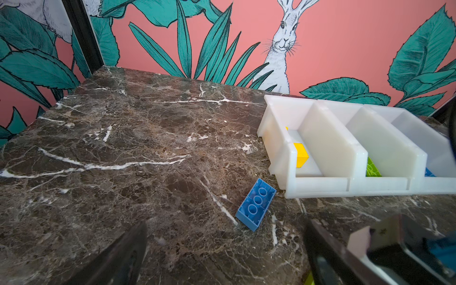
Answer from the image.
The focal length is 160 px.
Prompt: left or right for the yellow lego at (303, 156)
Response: Right.

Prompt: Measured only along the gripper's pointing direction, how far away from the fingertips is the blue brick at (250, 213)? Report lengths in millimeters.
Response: 89 mm.

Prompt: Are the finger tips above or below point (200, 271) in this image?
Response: Above.

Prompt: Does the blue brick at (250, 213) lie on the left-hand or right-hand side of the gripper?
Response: Right.

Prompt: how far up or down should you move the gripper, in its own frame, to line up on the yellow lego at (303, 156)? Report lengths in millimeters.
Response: Down 71 mm.

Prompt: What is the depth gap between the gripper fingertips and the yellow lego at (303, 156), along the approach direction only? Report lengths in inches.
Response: 7.1 in.

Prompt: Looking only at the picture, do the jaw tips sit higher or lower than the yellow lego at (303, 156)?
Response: Lower.

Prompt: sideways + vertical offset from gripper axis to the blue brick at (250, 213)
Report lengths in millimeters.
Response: Right 39 mm and down 95 mm.

